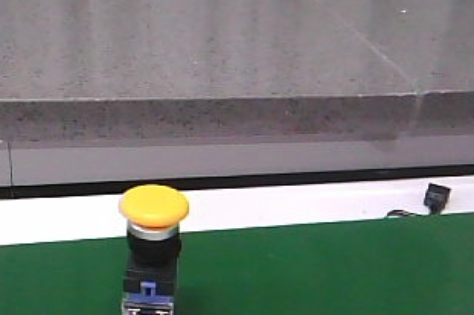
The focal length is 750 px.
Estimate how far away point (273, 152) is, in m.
0.707
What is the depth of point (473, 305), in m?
0.461
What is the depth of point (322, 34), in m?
0.823
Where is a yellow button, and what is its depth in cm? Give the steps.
Location: (151, 204)
Edges: (119, 206), (188, 206)
Size in the image = 188 − 119 = 69 px
Real size ≈ 3.7 cm
Distance from the camera = focal length × real size / size in the image = 750 × 3.7 / 69 = 40.2 cm
